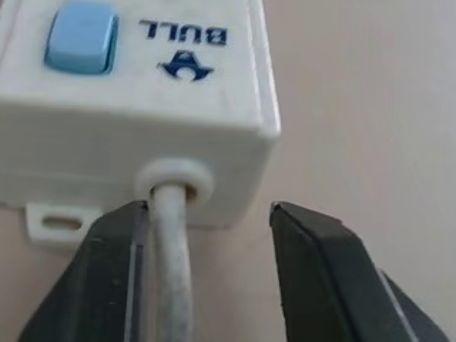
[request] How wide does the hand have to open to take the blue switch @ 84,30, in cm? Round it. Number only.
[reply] 1
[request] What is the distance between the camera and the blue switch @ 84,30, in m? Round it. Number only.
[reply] 0.10
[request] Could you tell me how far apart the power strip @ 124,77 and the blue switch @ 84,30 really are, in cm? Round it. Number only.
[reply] 1
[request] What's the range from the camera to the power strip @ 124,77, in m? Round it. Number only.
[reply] 0.10
